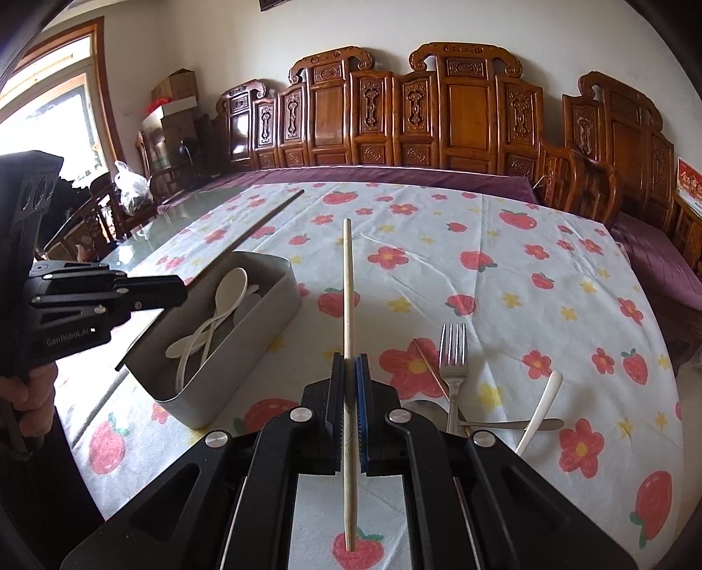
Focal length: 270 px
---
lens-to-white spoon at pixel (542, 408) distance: 0.177 m
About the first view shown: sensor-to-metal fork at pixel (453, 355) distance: 0.236 m
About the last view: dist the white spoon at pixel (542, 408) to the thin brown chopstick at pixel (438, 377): 0.105 m
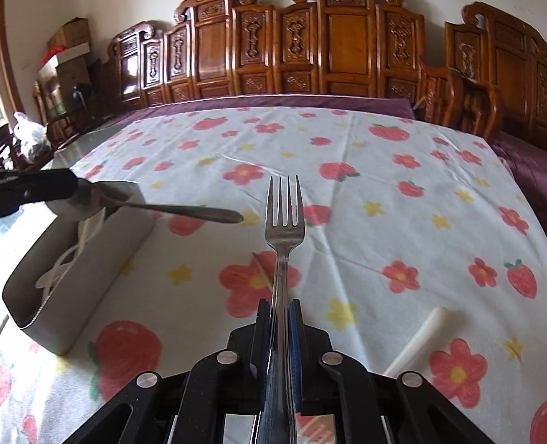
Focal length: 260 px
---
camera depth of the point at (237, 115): 0.565 m
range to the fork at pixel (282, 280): 0.133 m
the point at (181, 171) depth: 0.383 m
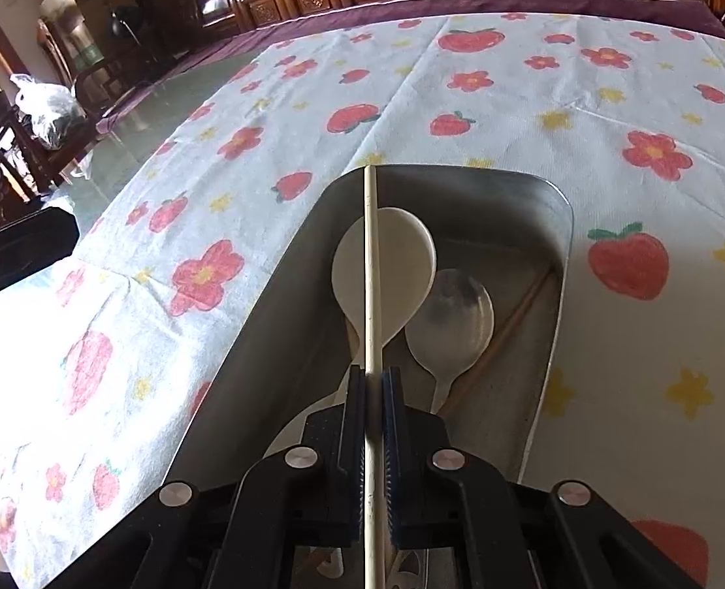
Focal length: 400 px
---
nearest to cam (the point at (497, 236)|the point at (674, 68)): the point at (497, 236)
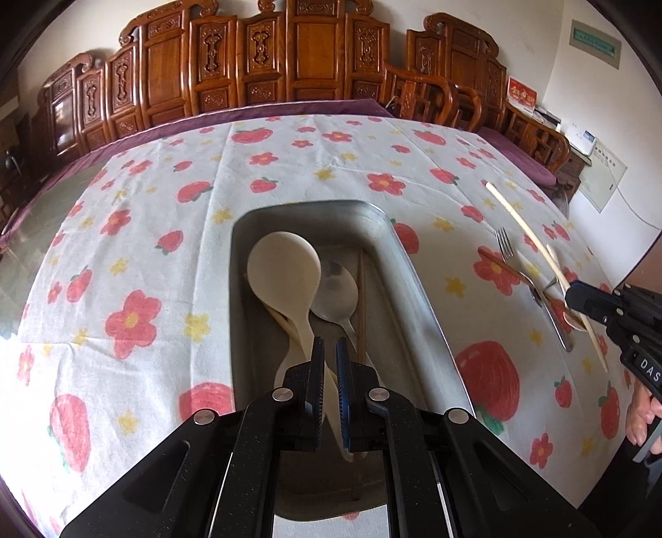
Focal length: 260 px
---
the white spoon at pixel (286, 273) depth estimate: 0.186 m
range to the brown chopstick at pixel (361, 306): 0.207 m
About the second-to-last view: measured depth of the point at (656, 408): 0.138 m
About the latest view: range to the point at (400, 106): 0.848 m
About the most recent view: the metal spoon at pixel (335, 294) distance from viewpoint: 0.201 m
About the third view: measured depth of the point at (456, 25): 0.429 m
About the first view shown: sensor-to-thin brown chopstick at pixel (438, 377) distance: 0.224 m
